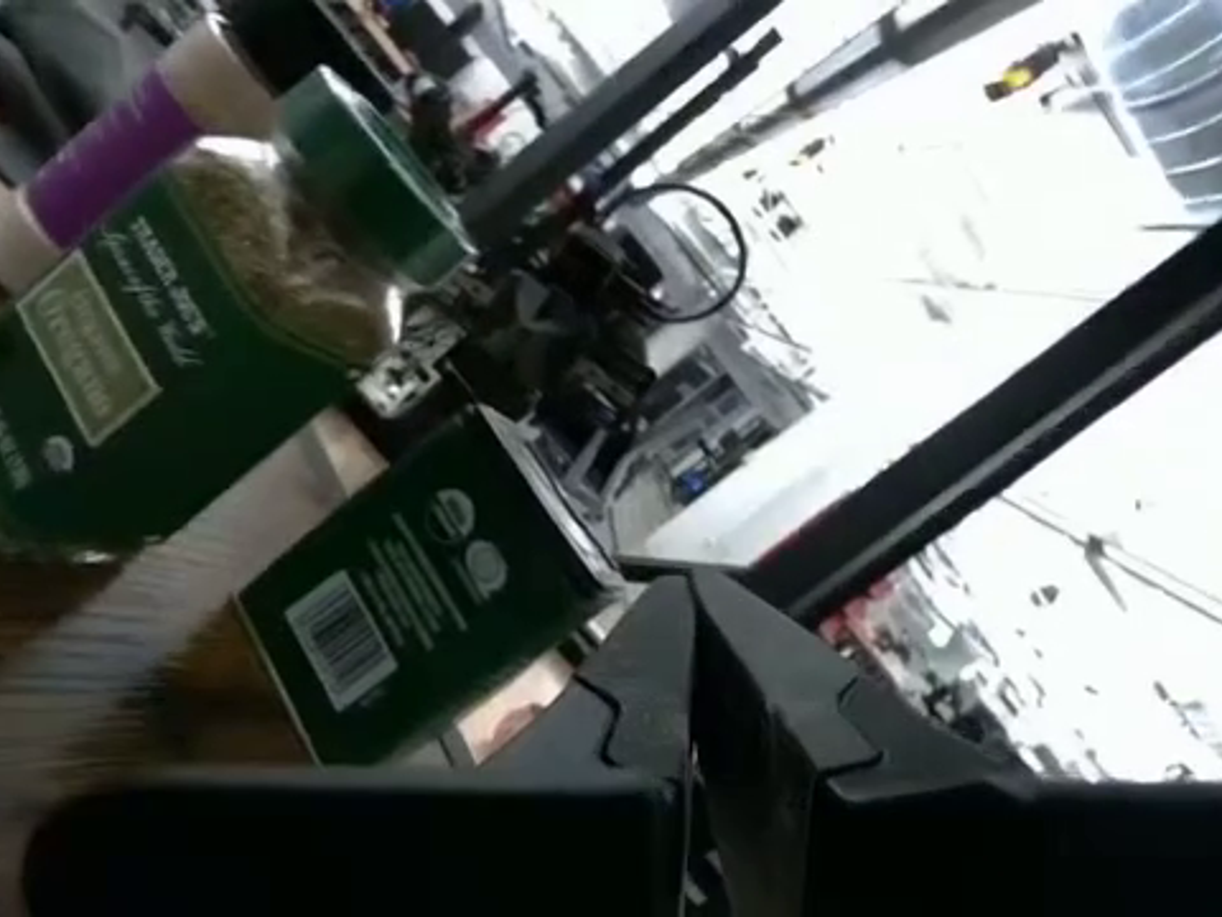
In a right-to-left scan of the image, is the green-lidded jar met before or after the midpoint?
after
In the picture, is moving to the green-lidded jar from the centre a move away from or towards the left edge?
towards
